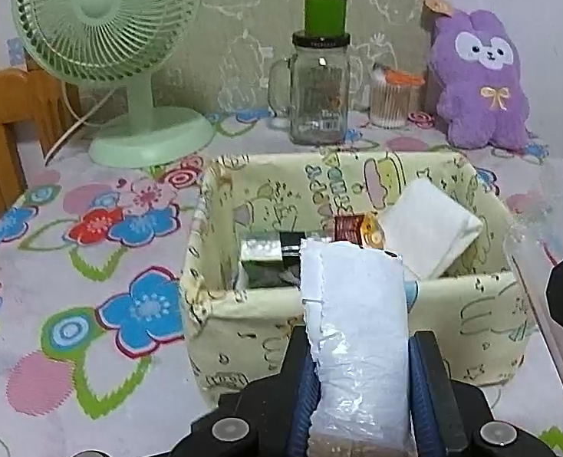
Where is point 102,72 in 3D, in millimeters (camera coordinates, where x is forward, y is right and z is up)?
(476, -203, 168)

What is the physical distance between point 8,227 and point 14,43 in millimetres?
372

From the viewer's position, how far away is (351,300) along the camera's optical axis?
0.386ft

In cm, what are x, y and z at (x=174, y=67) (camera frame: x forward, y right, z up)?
(68.1, -16.9, 24.1)

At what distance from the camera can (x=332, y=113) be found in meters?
0.571

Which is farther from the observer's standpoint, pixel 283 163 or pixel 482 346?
pixel 283 163

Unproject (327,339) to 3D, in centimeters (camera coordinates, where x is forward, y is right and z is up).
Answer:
(11.0, 1.0, -2.6)

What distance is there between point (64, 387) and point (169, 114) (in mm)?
452

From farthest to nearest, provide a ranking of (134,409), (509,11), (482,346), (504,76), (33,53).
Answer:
(509,11) → (504,76) → (33,53) → (134,409) → (482,346)

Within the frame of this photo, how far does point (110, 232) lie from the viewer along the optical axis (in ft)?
1.456

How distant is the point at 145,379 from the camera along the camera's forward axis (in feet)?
0.973

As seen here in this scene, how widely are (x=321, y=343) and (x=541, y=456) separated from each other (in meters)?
0.058

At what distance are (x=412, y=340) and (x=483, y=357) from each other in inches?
6.62

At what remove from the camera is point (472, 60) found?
0.572 meters

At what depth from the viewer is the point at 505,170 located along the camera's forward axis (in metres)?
0.538

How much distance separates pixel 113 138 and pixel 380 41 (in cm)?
41.0

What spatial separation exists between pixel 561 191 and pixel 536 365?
0.713ft

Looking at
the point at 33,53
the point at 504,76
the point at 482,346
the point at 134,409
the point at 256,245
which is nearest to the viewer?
the point at 482,346

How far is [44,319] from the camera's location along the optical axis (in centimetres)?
34.2

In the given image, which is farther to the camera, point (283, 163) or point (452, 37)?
point (452, 37)

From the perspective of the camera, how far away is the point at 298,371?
3.95 inches

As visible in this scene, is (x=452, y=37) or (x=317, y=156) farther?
(x=452, y=37)

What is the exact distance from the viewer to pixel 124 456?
24.8 centimetres
